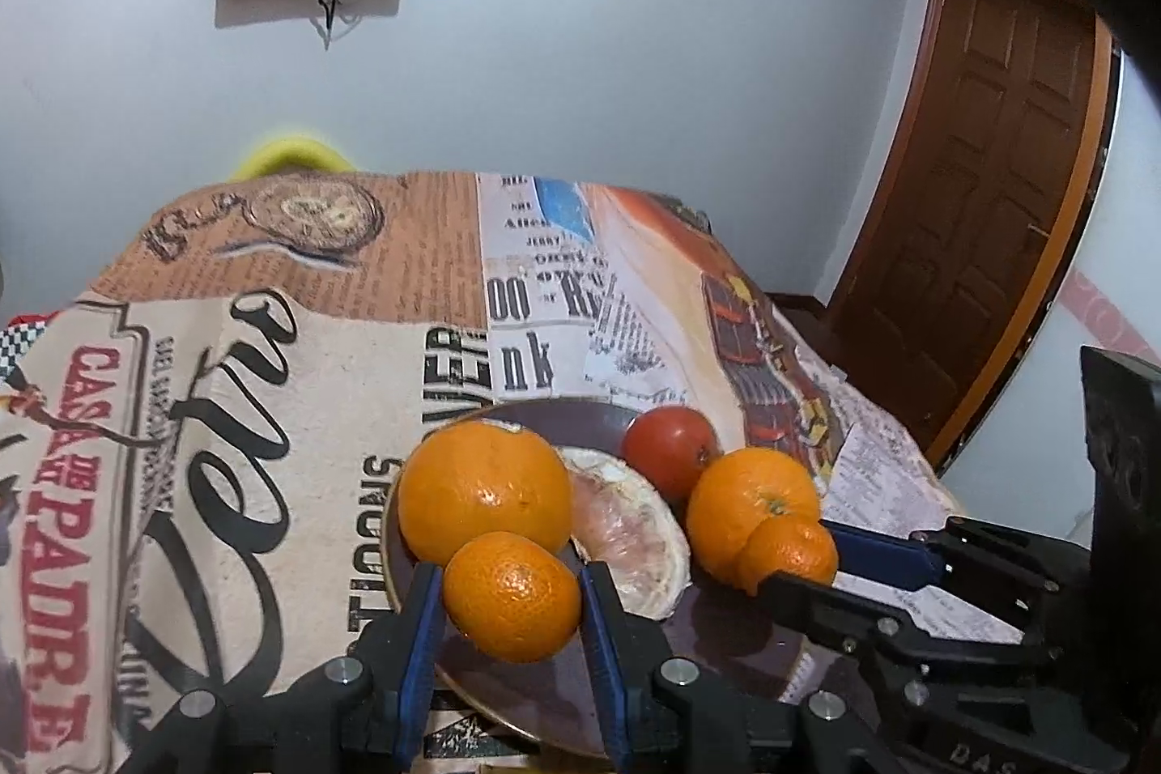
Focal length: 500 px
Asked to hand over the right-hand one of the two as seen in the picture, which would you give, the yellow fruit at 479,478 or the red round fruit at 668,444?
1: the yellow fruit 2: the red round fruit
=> 2
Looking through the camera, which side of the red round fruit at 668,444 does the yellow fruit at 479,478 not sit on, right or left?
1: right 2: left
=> 1
